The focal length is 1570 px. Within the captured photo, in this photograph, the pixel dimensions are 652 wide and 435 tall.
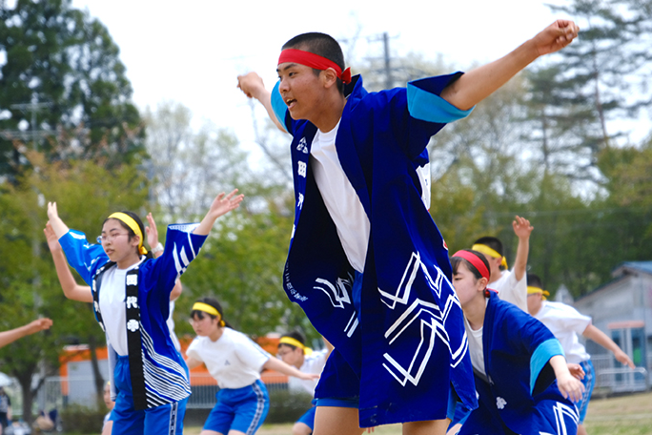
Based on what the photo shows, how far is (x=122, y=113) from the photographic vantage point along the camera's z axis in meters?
65.1

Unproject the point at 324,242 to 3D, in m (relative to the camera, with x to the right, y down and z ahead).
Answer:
(-0.01, 0.10, 6.21)

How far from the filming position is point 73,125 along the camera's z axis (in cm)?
6415

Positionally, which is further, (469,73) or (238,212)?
(238,212)

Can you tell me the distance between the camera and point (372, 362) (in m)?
5.68

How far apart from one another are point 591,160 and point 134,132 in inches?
877

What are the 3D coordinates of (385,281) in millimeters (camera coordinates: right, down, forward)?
(210, 227, 5542)

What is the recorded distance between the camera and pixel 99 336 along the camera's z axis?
45.8 metres

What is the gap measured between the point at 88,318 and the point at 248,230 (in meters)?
5.26

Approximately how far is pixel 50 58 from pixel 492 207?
62.9 ft

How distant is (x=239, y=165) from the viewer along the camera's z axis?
224 feet

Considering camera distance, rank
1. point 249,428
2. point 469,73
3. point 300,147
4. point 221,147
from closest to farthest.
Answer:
1. point 469,73
2. point 300,147
3. point 249,428
4. point 221,147

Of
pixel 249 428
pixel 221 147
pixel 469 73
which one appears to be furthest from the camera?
pixel 221 147

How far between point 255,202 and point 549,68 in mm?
17124

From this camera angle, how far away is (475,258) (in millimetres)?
9693

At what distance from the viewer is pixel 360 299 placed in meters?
5.80

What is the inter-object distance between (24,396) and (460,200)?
45.0 ft

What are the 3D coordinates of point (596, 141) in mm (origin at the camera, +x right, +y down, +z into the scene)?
(12200, -3421, 71035)

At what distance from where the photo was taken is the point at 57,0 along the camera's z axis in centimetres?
6388

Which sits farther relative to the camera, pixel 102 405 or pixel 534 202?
pixel 534 202

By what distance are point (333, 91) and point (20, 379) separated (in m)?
40.5

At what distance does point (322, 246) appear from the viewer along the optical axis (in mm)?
6207
